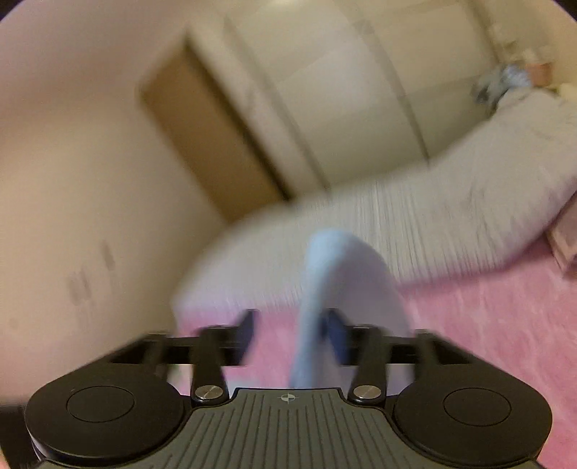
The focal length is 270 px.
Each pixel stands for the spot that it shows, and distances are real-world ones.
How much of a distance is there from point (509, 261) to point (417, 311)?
0.31 meters

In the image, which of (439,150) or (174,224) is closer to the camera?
(439,150)

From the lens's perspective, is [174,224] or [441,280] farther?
[174,224]

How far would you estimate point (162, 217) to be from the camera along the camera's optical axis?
6.830ft

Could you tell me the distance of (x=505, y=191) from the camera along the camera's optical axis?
0.51m

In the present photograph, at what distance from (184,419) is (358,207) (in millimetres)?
1056

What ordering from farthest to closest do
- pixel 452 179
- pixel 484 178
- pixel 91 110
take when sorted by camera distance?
pixel 91 110 > pixel 452 179 > pixel 484 178

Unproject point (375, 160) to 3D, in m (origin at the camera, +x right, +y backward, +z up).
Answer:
(0.640, -1.823, 0.656)

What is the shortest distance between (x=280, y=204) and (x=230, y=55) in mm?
1248

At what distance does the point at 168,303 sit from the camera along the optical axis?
6.765 feet

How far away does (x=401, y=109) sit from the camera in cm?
155.4

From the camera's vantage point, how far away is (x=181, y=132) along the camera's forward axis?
6.191 ft

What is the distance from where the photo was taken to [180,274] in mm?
2174

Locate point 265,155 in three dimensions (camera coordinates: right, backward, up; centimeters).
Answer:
(-17.3, -197.4, 72.9)

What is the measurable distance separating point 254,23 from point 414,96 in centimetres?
123.3

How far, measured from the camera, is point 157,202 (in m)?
2.06

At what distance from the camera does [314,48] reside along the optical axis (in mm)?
1431
